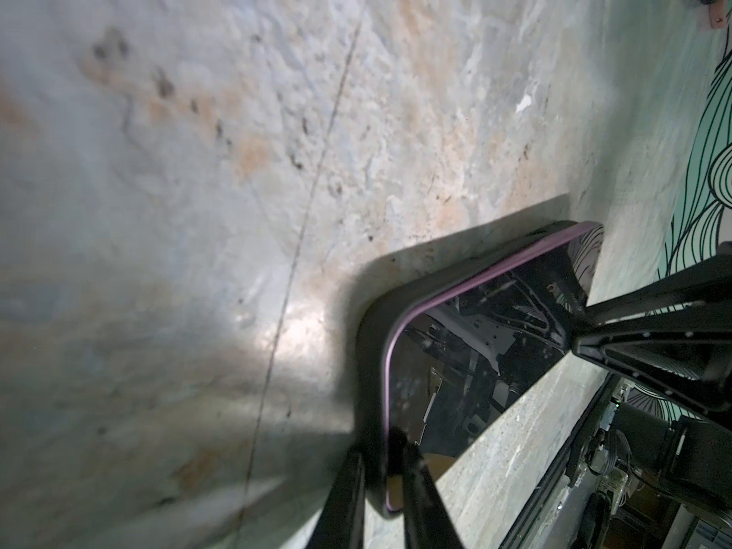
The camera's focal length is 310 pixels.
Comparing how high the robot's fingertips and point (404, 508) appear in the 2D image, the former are higher.
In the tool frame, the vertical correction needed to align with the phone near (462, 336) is 30 mm up.
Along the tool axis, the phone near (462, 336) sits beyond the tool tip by 18 mm.
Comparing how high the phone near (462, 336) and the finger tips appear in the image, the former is higher.
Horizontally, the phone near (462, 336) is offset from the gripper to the right.
